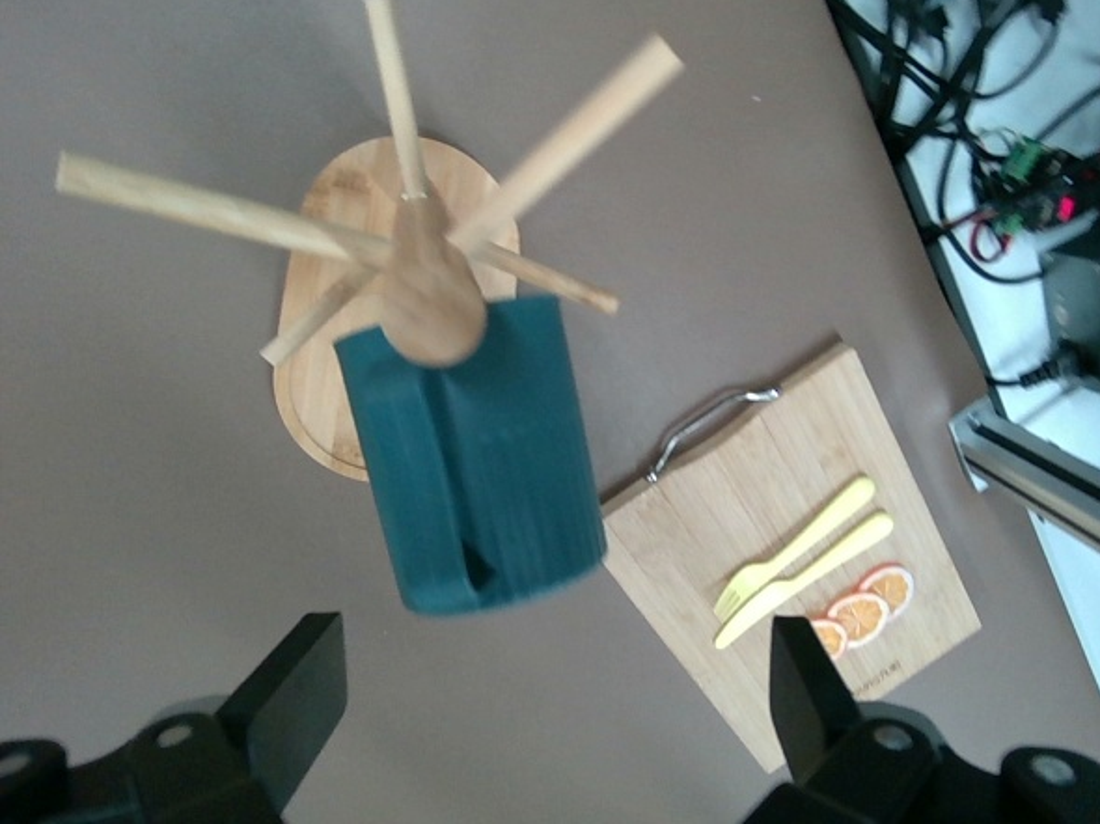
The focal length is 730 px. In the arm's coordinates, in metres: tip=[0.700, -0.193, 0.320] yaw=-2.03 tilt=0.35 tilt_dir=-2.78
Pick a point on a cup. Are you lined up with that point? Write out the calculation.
Cup: pixel (483, 461)
Going straight down, the gripper lands at: (515, 525)
Error right in the image ≈ -0.007 m
Error up in the image ≈ 0.021 m
Image right, in the arm's axes = (cos(yaw), sin(yaw)) = (cos(-2.03), sin(-2.03)) = (-0.443, -0.896)
Image up, in the arm's axes = (-sin(yaw), cos(yaw)) = (0.896, -0.443)
Move = error right * image right + error up * image up = -0.007 * (-0.443, -0.896) + 0.021 * (0.896, -0.443) = (0.022, -0.003) m
Goal = tip + move = (0.700, -0.193) + (0.022, -0.003) = (0.722, -0.196) m
Length of the move = sqrt(0.022^2 + (-0.003)^2) = 0.022 m
Lined up (within 0.02 m)? 0.022 >= 0.02, so no
